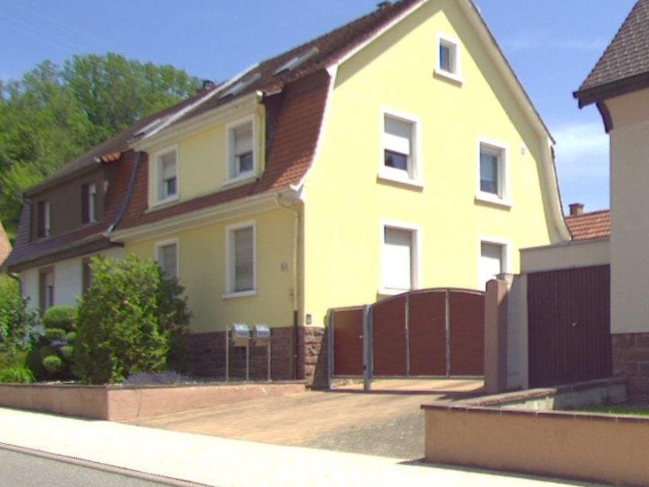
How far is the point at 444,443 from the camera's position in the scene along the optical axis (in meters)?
8.49

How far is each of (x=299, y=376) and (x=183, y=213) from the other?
19.7 feet

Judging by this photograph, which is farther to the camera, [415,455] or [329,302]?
[329,302]

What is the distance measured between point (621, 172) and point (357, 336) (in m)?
7.26

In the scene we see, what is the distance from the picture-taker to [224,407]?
1597 centimetres

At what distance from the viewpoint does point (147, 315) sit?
1898 centimetres

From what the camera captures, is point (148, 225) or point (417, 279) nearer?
point (417, 279)

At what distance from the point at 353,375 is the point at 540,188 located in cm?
918

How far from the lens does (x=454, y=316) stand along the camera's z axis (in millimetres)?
14634

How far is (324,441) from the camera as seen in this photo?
35.3 feet

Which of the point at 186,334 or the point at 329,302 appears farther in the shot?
the point at 186,334

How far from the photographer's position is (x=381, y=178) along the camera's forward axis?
62.6 feet

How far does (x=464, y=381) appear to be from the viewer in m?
14.3

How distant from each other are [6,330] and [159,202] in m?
4.92

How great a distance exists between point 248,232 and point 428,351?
630 cm

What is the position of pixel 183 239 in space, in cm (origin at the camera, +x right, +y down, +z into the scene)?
(-345, -5, 2188)

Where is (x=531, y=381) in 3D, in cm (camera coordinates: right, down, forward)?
(344, 222, 1312)

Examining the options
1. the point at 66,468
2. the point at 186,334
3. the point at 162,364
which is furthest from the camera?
the point at 186,334

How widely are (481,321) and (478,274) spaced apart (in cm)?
690

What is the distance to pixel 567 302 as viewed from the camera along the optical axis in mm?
12656

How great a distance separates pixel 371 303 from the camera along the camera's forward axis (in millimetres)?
18555

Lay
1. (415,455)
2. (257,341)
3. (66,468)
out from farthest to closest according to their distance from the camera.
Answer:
(257,341) → (66,468) → (415,455)

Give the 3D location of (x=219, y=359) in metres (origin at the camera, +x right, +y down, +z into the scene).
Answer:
(-2.43, 2.71, 20.06)
